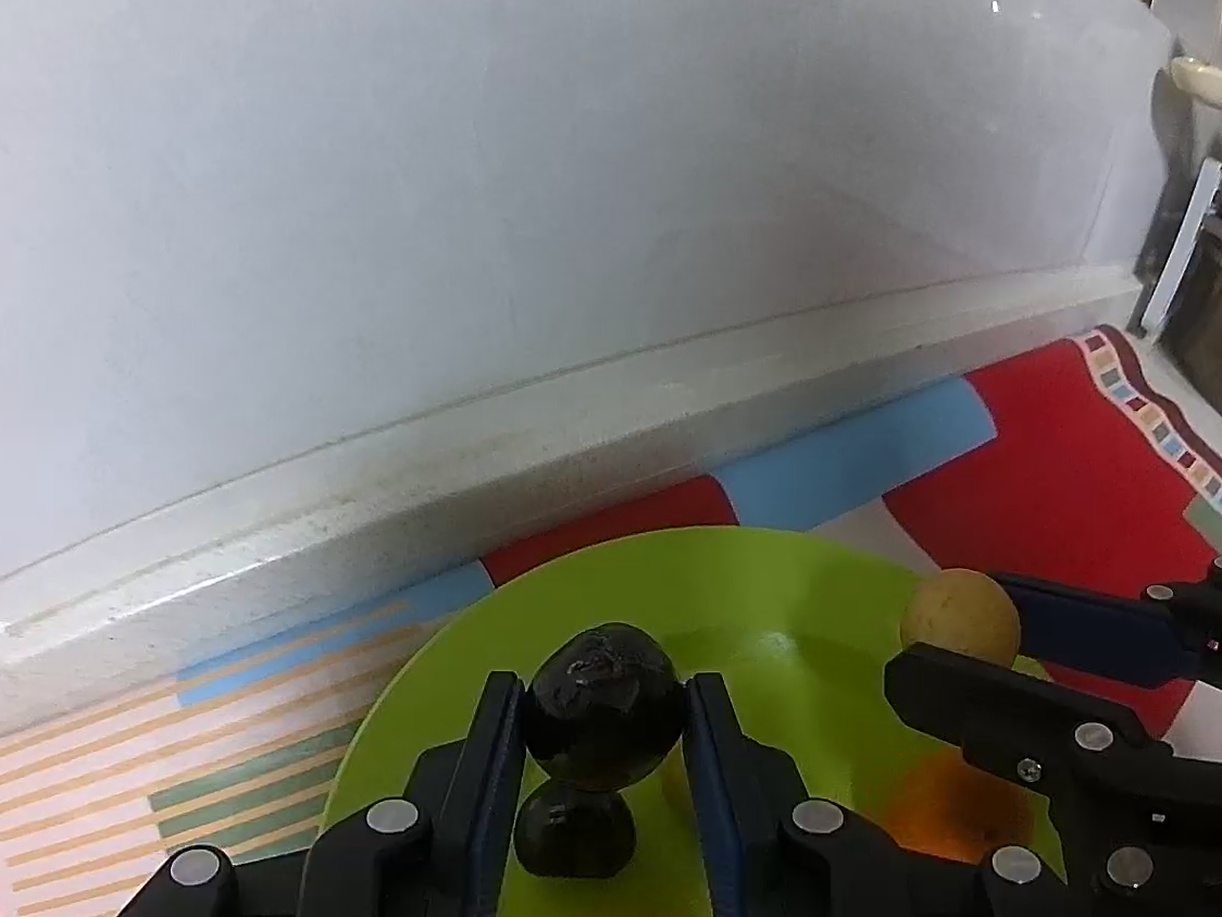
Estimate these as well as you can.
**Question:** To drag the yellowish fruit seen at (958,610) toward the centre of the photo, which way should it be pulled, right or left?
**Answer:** left

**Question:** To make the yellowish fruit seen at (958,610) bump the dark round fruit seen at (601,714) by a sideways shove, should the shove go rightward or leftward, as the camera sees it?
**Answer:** leftward

